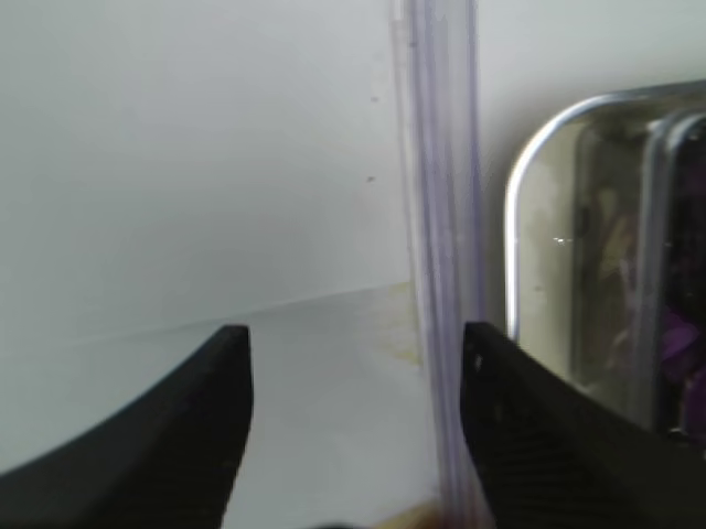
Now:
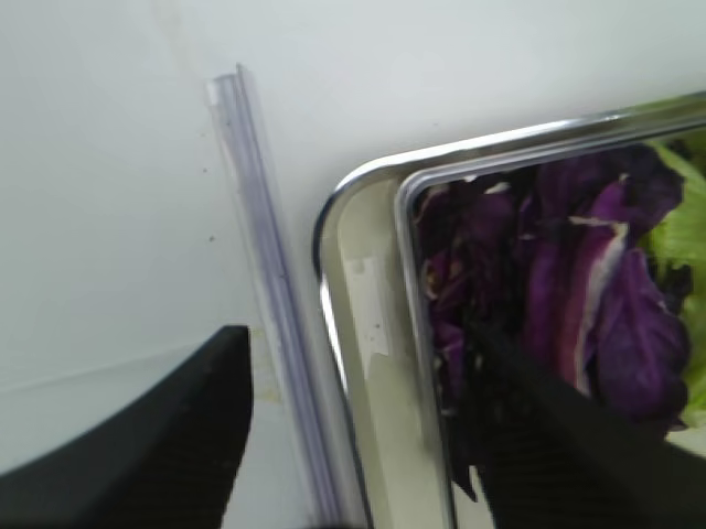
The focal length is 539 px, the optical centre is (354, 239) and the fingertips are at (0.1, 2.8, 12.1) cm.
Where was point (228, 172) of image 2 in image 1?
[401, 104]
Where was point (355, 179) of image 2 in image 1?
[577, 113]
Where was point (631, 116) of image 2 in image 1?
out of view
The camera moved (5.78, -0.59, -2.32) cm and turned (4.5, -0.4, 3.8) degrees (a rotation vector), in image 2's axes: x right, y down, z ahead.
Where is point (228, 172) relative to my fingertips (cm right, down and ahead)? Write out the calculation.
Match in image 1: (401, 104)
Lens distortion: small
Corrected for the turn = (401, 104) rotated by (-4.5, 0.4, -3.8) degrees = (396, 145)
Parallax in x = 396 - 228 = 168 px
Pixels from centre = 396 - 354 = 42 px
Depth = (focal length · move right - pixels from centre · move ahead) / parallax = (539 · 5.78 - 42 · (-2.32)) / 168 = (3115.42 - (-97.44)) / 168 = 3212.86 / 168 = 19.1 cm
Right of the camera = (x - centre x) · depth / focal length = (228 - 354) · 19.1 / 539 = -4.5 cm
Down from the camera = (y - centre y) · depth / focal length = (172 - 239) · 19.1 / 539 = -2.4 cm
Offset = (right, down, depth) - fingertips = (-4.5, -2.4, 19.1) - (0.1, 2.8, 12.1) = (-4.6, -5.2, 7.0) cm
Would the fingertips close on that exact spot? no
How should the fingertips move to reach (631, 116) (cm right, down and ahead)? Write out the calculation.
Match in image 1: out of view, so can't triangulate
Estimated depth ≈ 18.1 cm
Right of the camera = (x - centre x) · depth / focal length = (631 - 354) · 18.1 / 539 = 9.3 cm
Down from the camera = (y - centre y) · depth / focal length = (116 - 239) · 18.1 / 539 = -4.1 cm
Offset = (right, down, depth) - fingertips = (9.3, -4.1, 18.1) - (0.1, 2.8, 12.1) = (9.2, -6.9, 6.0) cm
Would the fingertips close on that exact spot? no
